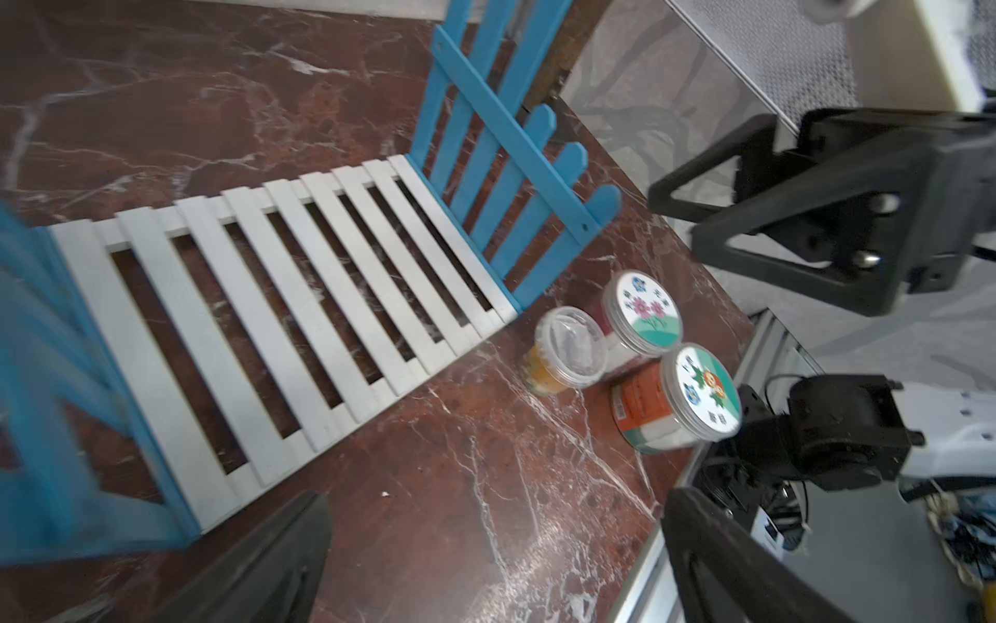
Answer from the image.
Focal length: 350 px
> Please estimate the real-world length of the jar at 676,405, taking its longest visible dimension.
11.5cm or so.
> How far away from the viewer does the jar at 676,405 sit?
Maybe 30.9cm.
